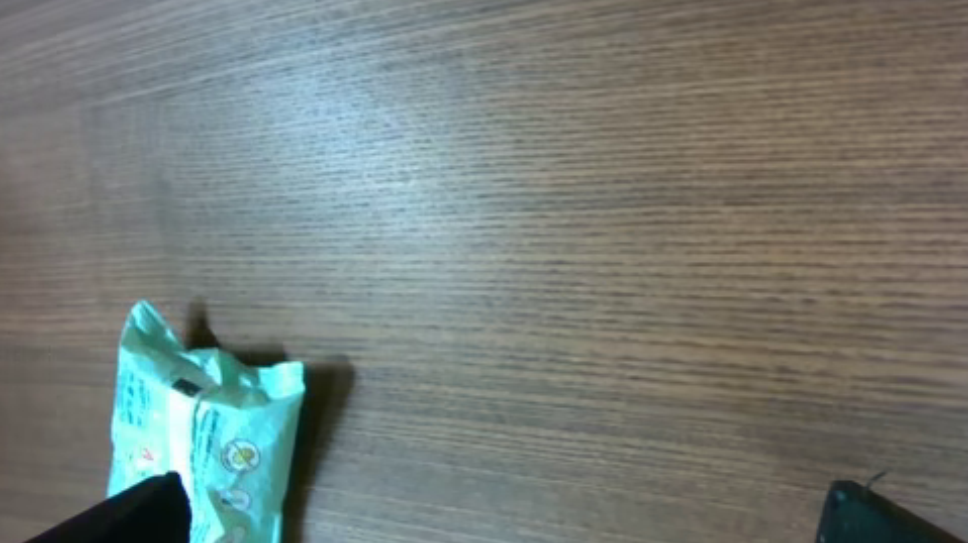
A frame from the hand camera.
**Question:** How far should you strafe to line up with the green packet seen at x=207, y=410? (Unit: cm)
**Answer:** Something like 9.7 cm to the left.

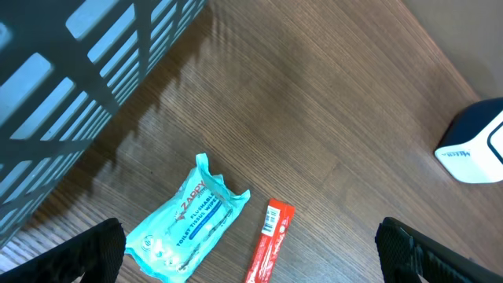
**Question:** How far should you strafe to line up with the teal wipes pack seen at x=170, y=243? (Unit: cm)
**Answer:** Something like 7.8 cm to the left.

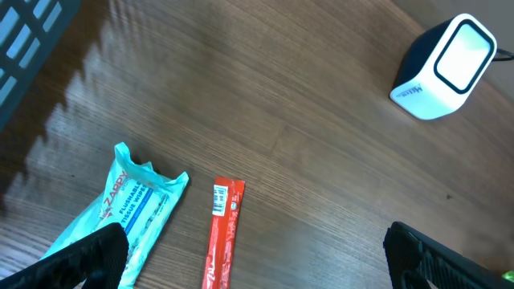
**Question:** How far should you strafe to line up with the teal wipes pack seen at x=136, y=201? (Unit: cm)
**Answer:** Something like 11.2 cm to the left.

